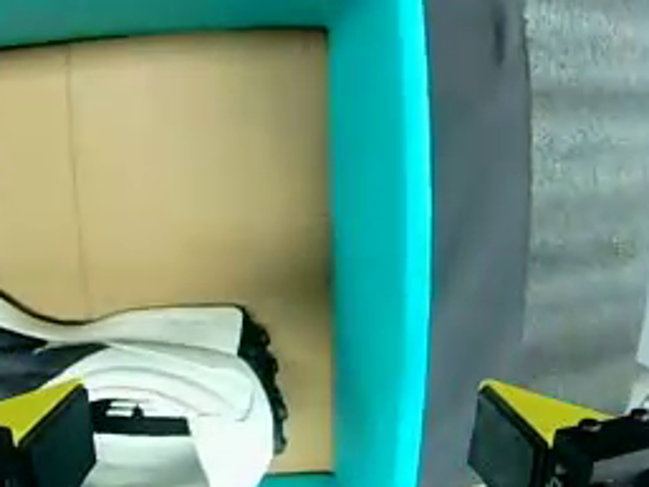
Please verify whether the lens is less than 17 cm from the surface at [8, 160]. (Y/N)
N
So how far away from us is the box wall at [380, 230] in this picture?
I'd say 20.6 cm.
Can you tell me which is farther away, the surface at [337, 205] or the shoe at [183, 382]?
The surface at [337, 205] is farther.
Does the surface at [491, 377] lie beyond 20 cm of the camera? (Y/N)
Y
For this image, is the camera closer to the surface at [258, 228] or not, when compared with the surface at [640, 266]? (Y/N)
Y
Looking at this photo, what's the depth of the surface at [233, 435]?
Somewhere near 21.5 cm.
What depth does the camera see the surface at [443, 187] at?
The camera is 31.7 cm from the surface at [443, 187].
